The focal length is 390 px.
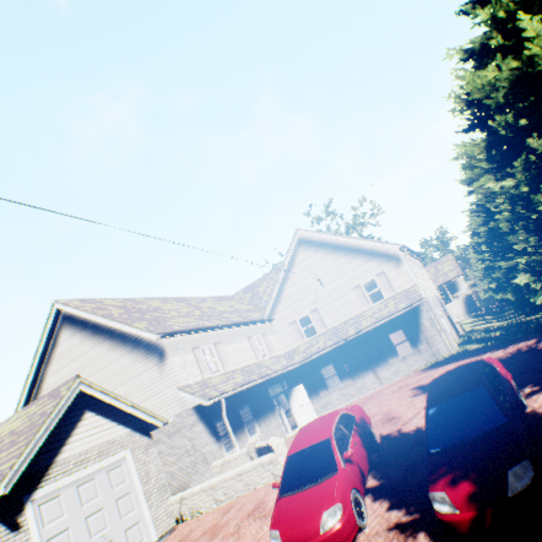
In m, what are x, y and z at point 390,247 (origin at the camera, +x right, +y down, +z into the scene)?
(7.34, -1.44, 23.17)

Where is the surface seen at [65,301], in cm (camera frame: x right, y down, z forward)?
(-1036, 151, 2146)

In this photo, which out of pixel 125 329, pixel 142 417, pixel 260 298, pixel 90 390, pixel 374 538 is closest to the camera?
pixel 374 538

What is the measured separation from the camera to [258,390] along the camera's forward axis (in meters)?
22.3

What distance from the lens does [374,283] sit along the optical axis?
32540mm

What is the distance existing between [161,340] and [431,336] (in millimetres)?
14740

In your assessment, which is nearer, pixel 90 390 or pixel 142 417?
pixel 90 390

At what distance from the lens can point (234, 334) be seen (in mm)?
23196

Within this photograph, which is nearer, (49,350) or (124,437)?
(124,437)

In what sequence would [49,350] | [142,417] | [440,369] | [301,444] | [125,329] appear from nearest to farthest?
[301,444]
[142,417]
[440,369]
[125,329]
[49,350]

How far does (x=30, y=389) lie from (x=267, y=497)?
15817mm

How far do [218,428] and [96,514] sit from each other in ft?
22.4

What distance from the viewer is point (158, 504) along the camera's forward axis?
1436 centimetres

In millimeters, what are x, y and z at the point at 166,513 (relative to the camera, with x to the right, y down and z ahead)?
(-3524, 8369, 14413)

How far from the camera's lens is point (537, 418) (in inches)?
318

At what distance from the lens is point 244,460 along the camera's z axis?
16372 mm

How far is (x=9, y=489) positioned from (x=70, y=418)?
108 inches

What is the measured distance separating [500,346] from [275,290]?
14892 millimetres

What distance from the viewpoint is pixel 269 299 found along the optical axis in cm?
2684

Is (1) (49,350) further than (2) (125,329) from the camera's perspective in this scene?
Yes

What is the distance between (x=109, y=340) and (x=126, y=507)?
27.7 ft

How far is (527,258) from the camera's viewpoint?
17521mm

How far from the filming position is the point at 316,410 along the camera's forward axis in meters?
25.4
